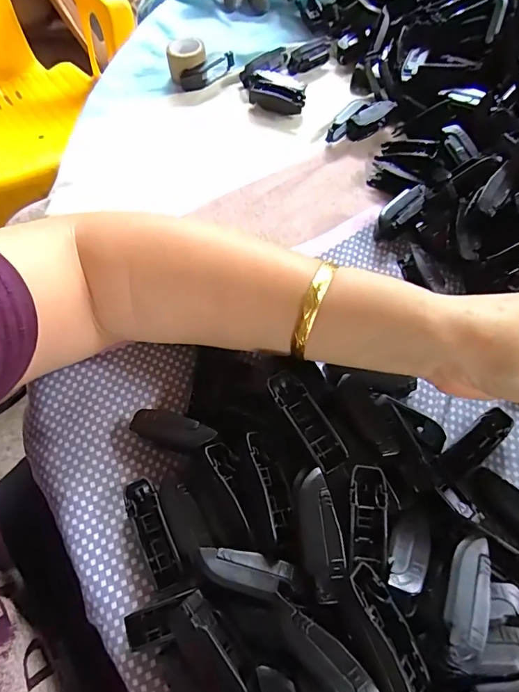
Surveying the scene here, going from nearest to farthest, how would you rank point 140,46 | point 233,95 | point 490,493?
point 490,493
point 233,95
point 140,46

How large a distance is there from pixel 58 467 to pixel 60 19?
7.217 ft

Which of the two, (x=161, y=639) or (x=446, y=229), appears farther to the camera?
(x=446, y=229)

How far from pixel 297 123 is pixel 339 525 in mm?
344

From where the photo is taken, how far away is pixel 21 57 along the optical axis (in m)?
1.206

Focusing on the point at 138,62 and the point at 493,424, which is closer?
the point at 493,424

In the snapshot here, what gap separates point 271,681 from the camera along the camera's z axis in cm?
18.4

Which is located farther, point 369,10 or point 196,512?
point 369,10

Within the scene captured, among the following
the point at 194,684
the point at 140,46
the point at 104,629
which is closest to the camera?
the point at 194,684

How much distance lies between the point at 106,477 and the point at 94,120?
0.324 m

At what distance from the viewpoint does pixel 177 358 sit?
0.942ft

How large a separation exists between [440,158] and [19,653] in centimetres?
43.0

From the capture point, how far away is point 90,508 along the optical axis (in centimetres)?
24.4

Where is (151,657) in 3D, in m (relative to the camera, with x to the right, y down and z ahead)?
(-0.052, 0.151, 0.212)

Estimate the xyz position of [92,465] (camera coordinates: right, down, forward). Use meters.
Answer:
(-0.096, 0.069, 0.254)

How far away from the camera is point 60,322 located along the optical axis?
0.834 ft

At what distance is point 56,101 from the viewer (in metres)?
1.132

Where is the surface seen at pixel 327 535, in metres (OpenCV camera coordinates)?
(0.030, 0.084, 0.196)

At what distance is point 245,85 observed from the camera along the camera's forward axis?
0.416 m

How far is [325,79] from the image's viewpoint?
0.430 meters

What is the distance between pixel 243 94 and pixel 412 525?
388 mm

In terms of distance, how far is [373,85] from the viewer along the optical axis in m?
0.416

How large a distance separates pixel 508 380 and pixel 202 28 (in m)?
0.473
